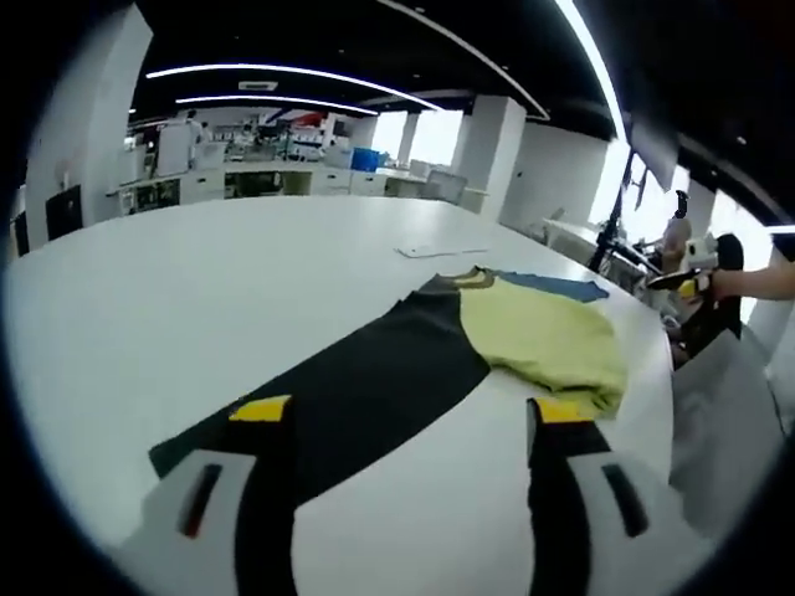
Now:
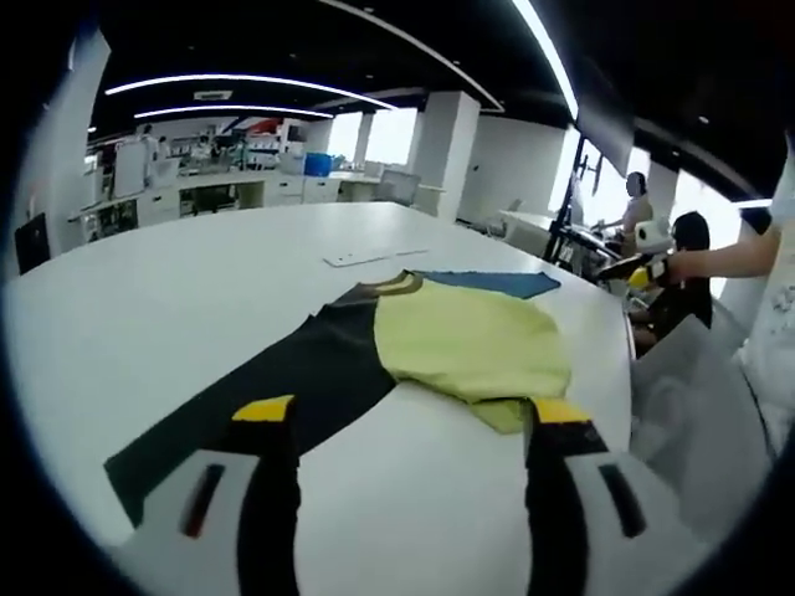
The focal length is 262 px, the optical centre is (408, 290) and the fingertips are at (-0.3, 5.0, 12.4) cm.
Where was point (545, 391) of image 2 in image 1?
[611, 386]
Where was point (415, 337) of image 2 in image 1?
[499, 328]
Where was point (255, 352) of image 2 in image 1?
[340, 336]
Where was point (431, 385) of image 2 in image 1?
[521, 372]
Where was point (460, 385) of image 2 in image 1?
[547, 373]
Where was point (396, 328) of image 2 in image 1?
[482, 319]
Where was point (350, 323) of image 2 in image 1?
[438, 311]
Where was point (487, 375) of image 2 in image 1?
[567, 366]
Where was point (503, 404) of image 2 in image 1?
[581, 393]
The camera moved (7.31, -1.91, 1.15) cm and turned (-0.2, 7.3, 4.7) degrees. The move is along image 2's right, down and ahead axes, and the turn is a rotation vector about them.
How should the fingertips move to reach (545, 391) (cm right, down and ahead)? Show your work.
Same point in image 1: (611, 386)
Lens distortion: too large to triangulate
Depth ≈ 24.4 cm
Right of the camera ≈ 15.2 cm
Down from the camera ≈ 11.1 cm
From the fingertips = (right, down, depth) − fingertips = (15.2, 11.1, 24.4) − (-0.3, 5.0, 12.4) = (15.5, 6.1, 12.0) cm
Would closing now pinch that exact spot? no
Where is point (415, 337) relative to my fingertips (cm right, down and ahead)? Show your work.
Same point in image 1: (499, 328)
Lens distortion: too large to triangulate
Depth ≈ 34.0 cm
Right of the camera = (x − centre x) × depth ÷ focal length = (415 − 408) × 34.0 ÷ 262 = 0.9 cm
Down from the camera = (y − centre y) × depth ÷ focal length = (337 − 290) × 34.0 ÷ 262 = 6.1 cm
From the fingertips = (right, down, depth) − fingertips = (0.9, 6.1, 34.0) − (-0.3, 5.0, 12.4) = (1.2, 1.1, 21.6) cm
Would closing now pinch that exact spot? no
